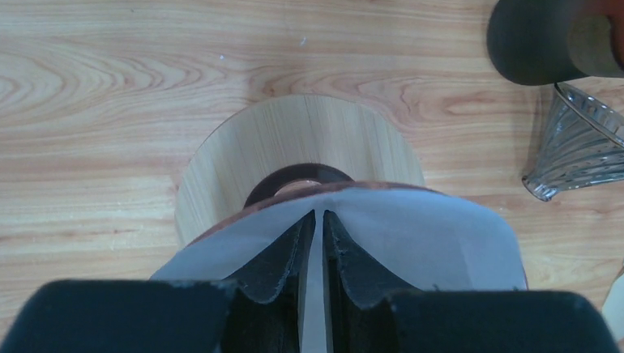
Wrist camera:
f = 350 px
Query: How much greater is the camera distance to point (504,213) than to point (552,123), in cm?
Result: 5.8cm
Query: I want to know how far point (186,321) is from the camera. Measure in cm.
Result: 3.1cm
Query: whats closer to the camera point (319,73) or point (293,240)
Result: Point (293,240)
